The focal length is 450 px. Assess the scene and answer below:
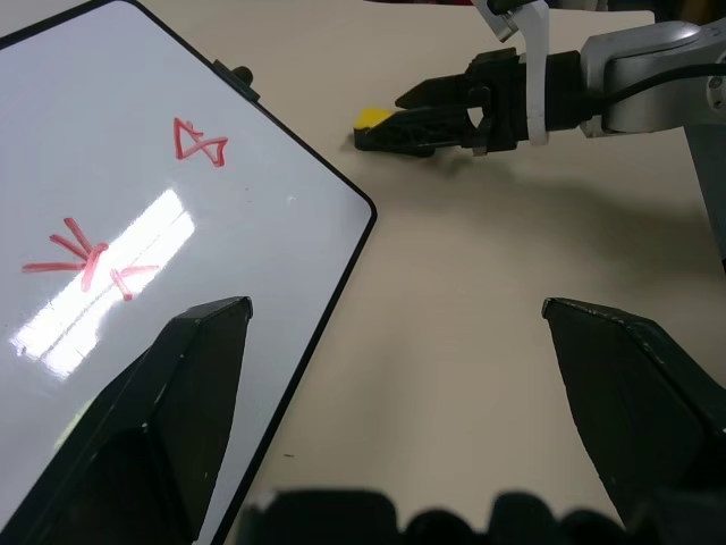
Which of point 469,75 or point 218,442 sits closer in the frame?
point 218,442

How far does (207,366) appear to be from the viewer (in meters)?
0.07

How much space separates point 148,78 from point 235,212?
0.260 ft

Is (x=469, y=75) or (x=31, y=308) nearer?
(x=31, y=308)

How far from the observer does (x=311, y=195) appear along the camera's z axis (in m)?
0.27

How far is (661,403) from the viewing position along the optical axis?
0.07 m

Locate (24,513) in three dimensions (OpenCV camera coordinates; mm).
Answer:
(-39, 28, 51)

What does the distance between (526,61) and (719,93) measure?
0.330 ft

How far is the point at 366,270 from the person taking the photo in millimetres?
283

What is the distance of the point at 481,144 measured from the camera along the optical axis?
296mm

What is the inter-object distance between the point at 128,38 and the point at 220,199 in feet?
0.30

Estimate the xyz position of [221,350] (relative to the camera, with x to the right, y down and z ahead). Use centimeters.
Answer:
(-2.6, 1.4, 8.3)

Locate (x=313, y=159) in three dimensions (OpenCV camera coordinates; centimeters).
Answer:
(-3.0, -7.1, 27.9)

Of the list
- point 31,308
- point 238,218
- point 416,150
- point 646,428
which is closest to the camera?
point 646,428

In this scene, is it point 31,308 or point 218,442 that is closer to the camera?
point 218,442

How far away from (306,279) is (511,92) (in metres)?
0.17

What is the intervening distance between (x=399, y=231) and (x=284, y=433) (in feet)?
0.51

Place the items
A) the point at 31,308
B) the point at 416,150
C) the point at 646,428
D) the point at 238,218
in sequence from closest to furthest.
the point at 646,428
the point at 31,308
the point at 238,218
the point at 416,150

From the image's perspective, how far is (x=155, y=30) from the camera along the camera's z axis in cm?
23.4

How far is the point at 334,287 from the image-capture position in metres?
0.26

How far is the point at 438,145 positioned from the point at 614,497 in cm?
27.1

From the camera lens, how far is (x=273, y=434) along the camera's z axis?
0.658 feet

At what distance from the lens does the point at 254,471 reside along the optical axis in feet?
0.63
